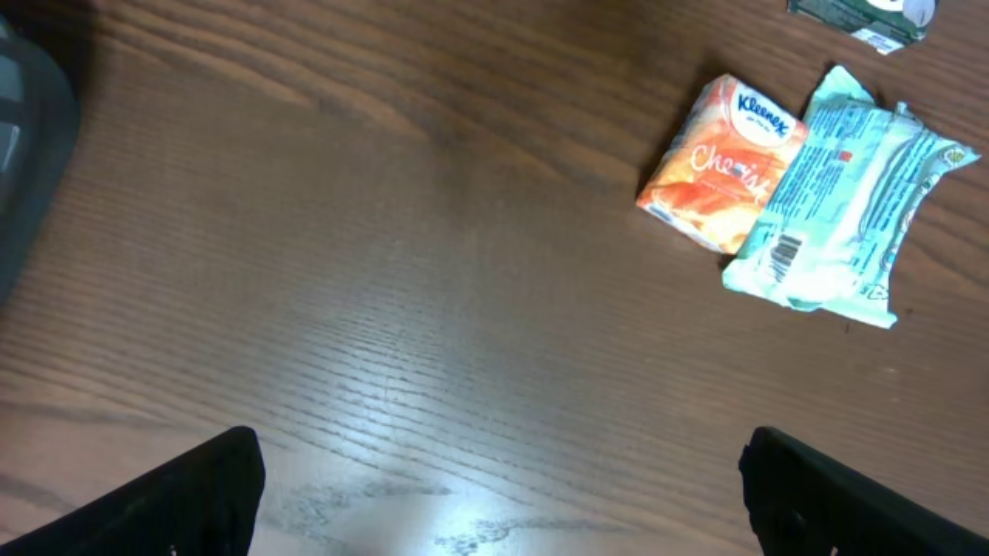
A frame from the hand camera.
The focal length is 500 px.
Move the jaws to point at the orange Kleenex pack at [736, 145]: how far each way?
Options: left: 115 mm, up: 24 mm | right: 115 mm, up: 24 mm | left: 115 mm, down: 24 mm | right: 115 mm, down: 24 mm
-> right: 115 mm, up: 24 mm
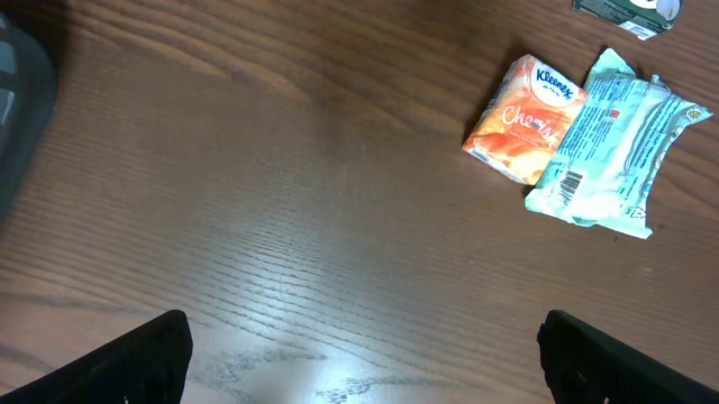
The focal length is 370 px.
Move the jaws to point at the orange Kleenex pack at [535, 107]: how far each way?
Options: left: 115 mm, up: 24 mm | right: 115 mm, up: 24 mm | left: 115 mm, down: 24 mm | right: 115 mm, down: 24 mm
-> right: 115 mm, up: 24 mm
